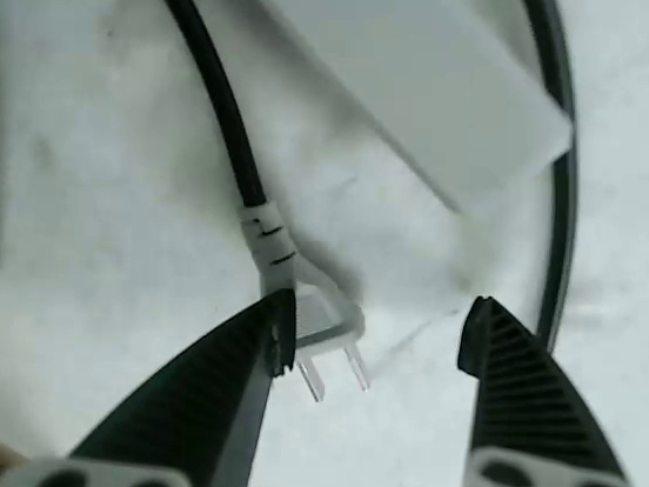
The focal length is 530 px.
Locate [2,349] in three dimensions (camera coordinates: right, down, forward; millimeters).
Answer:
(-94, 31, 157)

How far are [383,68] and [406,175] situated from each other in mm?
40

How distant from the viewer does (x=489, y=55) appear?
0.240ft

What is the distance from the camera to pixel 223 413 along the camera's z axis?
9.1cm

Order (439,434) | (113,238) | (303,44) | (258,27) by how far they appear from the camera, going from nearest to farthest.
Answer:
(303,44) → (258,27) → (113,238) → (439,434)

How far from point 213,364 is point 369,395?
0.06 meters

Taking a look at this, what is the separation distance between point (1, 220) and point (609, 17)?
5.52 inches

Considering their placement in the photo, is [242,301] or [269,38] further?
[242,301]

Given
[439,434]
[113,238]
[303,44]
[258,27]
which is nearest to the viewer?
[303,44]

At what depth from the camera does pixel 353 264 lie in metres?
0.13

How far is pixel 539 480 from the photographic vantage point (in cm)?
7.4

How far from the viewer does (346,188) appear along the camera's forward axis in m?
0.12

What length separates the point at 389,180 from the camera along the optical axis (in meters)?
0.11

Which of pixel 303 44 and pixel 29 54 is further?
pixel 29 54

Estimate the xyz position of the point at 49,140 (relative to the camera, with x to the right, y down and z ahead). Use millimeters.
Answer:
(-61, -23, 119)

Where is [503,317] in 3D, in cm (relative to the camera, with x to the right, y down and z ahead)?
(3.9, 1.6, 11.4)

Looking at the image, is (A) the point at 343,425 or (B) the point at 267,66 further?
(A) the point at 343,425

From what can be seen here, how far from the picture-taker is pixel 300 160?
115 millimetres

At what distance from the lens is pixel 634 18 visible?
93 millimetres

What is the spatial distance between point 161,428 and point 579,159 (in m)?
0.09

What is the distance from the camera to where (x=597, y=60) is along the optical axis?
97 mm

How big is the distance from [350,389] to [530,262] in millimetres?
61

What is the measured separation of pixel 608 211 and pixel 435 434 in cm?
8.0
